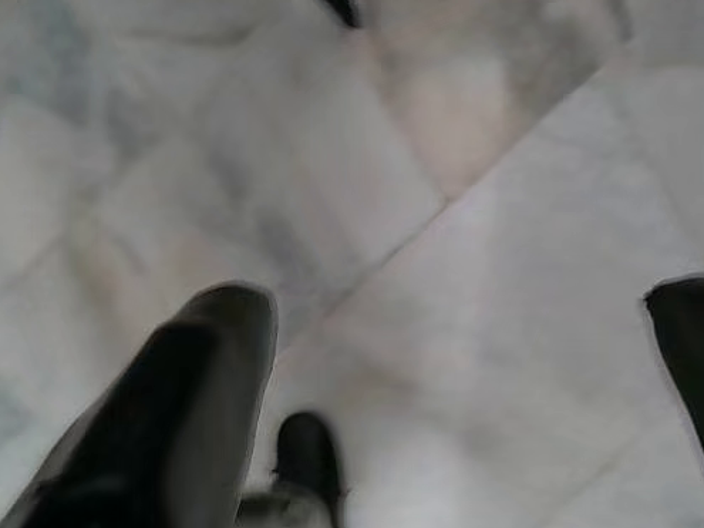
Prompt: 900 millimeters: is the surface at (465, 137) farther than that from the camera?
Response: No.

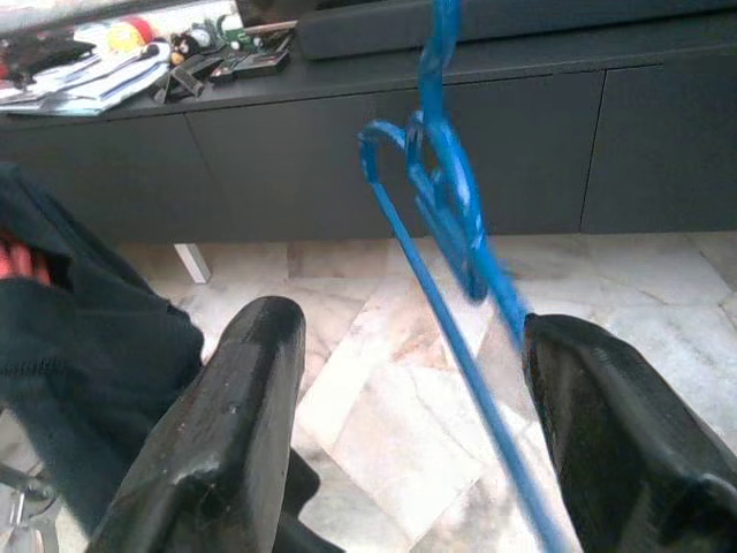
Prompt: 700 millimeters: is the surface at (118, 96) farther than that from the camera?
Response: Yes.

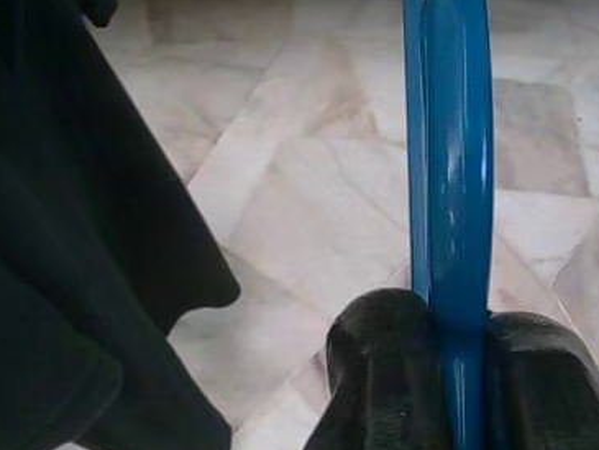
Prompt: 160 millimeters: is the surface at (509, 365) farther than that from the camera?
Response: No.

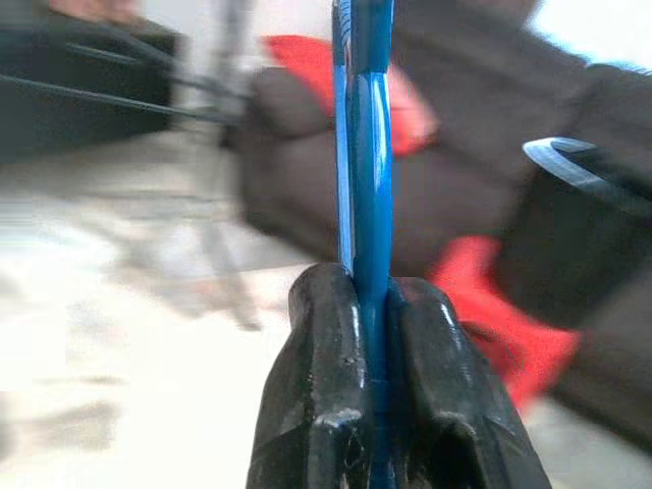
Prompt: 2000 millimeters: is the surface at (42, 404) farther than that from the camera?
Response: No.

